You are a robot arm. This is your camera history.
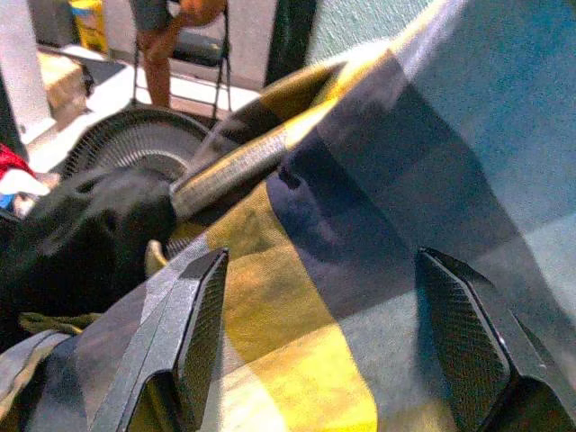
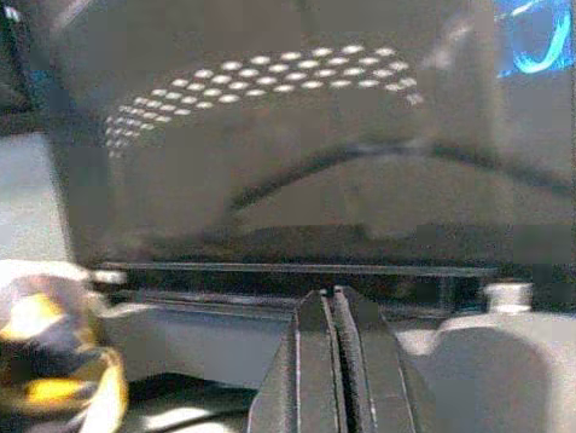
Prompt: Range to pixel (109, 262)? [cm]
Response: 44.9 cm

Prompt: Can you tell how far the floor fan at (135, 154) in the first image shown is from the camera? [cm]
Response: 65.8 cm

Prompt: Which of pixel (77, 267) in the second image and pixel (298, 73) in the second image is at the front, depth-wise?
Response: pixel (298, 73) in the second image

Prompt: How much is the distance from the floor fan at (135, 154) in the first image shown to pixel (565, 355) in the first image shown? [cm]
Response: 68.0 cm

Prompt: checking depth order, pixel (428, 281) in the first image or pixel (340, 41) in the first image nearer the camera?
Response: pixel (428, 281) in the first image

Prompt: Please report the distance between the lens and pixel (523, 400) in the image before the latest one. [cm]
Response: 6.9 cm

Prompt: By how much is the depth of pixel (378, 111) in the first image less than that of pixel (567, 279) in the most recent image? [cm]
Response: 13.6 cm

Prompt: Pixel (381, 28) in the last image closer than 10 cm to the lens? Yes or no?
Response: no

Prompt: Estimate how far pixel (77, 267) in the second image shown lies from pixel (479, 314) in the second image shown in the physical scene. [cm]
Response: 37.5 cm

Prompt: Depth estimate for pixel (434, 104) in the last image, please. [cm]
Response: 26.5 cm

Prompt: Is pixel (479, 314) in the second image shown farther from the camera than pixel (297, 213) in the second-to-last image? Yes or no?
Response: yes

